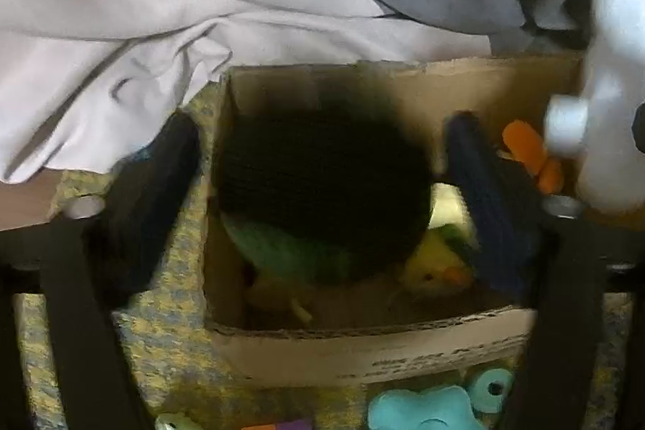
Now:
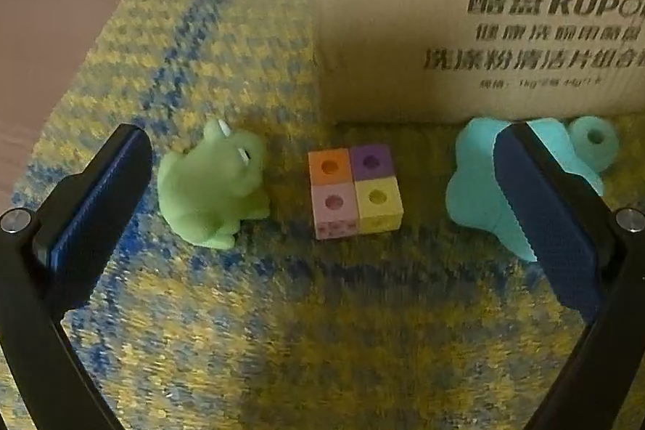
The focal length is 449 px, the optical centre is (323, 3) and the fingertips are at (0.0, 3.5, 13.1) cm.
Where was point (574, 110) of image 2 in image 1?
[479, 364]
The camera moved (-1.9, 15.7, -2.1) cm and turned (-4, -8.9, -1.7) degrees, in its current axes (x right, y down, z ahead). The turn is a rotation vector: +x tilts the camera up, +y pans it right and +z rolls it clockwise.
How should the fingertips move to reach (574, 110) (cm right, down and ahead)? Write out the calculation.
Match in image 1: (479, 364)
Lens distortion: too large to triangulate
Depth ≈ 22.1 cm
Right of the camera ≈ 14.3 cm
Down from the camera ≈ 6.0 cm
Offset = (right, down, depth) - fingertips = (14.3, 6.0, 22.1) - (0.0, 3.5, 13.1) = (14.3, 2.5, 9.0) cm
Between the fingers? no
